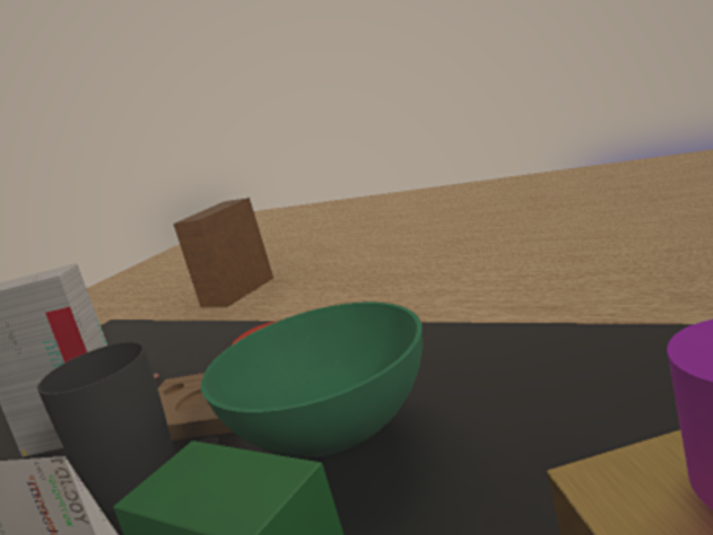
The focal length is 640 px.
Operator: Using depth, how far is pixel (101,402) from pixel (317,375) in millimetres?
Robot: About 150 mm
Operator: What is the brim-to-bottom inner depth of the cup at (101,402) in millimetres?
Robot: About 73 mm
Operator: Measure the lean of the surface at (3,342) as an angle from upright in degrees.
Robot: About 0°
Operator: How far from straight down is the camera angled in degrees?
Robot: About 73°
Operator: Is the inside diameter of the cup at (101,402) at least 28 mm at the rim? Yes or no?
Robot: Yes
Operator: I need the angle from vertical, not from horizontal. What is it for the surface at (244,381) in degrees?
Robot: About 27°
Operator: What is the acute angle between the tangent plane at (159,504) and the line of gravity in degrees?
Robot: About 90°
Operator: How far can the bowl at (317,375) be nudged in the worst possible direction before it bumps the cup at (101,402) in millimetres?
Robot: About 29 mm
